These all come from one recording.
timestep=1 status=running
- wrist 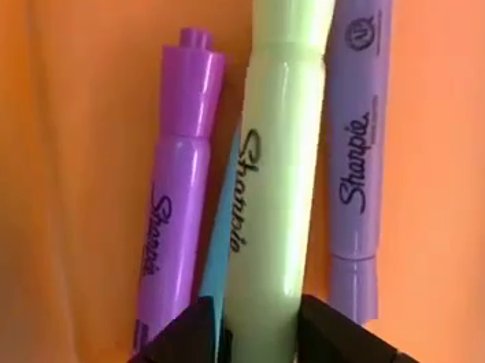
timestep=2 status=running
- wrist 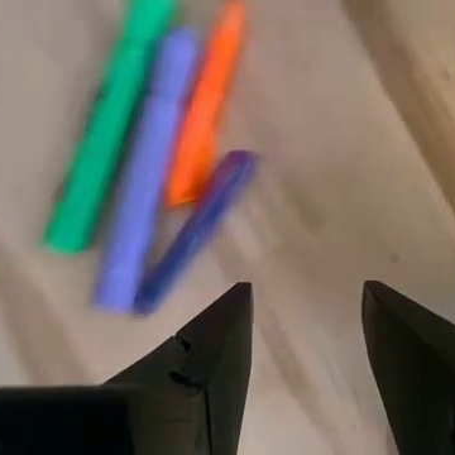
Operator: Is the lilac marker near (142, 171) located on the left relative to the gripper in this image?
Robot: yes
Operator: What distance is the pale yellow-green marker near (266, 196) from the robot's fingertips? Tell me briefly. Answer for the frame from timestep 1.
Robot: Something like 0.031 meters.
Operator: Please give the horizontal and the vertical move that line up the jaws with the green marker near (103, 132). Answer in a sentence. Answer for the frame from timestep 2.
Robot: Move 0.077 meters to the left and 0.034 meters up.
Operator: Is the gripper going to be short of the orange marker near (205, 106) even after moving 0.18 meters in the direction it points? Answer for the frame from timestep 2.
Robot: no
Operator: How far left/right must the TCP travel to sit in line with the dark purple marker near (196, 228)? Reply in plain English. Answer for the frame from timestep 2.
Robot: 0.040 meters to the left to line up with the dark purple marker near (196, 228).
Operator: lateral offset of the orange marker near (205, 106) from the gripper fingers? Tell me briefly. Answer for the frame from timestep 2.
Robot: Approximately 0.036 meters to the left.
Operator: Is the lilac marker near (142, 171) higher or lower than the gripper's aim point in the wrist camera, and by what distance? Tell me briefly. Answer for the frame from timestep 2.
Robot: Around 0.019 meters up, I think.
